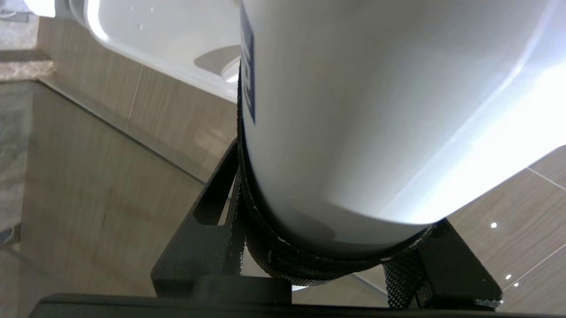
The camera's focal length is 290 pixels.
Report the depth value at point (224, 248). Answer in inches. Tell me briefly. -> I'd say 2.9 inches.
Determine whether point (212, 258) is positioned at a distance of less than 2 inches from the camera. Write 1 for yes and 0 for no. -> 0
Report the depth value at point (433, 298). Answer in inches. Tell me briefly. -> Somewhere near 2.6 inches.
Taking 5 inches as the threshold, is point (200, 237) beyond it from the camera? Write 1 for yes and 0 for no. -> 0
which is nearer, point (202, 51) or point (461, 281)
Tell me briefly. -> Point (461, 281) is in front.
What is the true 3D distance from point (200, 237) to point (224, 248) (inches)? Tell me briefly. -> Roughly 0.3 inches.
